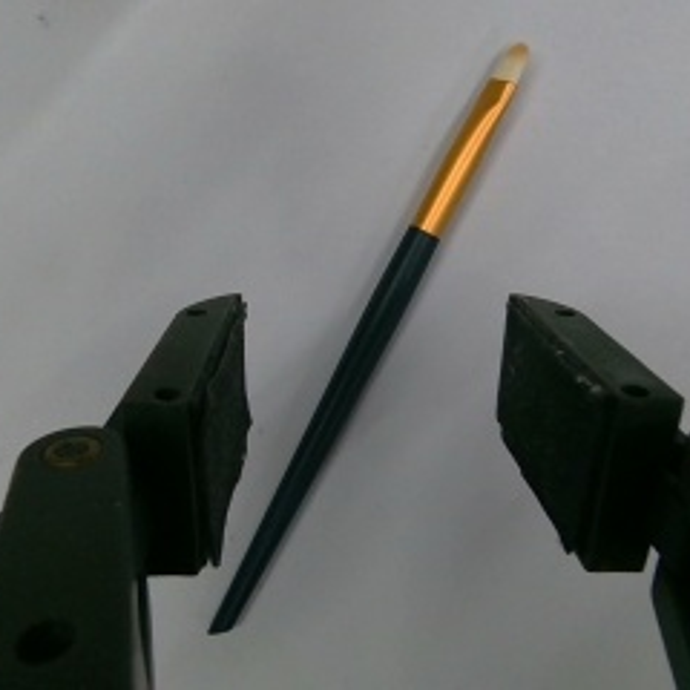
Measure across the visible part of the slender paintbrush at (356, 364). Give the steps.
Real span ≈ 15.0 cm
Opposite edges: (222, 630), (518, 45)
Span in the image = sqrt((518 - 222)^2 + (630 - 45)^2) = 656 px
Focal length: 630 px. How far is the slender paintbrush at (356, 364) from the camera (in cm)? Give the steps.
Depth = focal length * real span / span in the image = 630 * 15.0 / 656 = 14.4 cm
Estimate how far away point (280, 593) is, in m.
0.152
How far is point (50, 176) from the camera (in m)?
0.143
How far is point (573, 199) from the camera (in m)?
0.137
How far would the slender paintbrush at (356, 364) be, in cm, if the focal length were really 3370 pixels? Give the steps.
Depth = focal length * real span / span in the image = 3370 * 15.0 / 656 = 77.1 cm
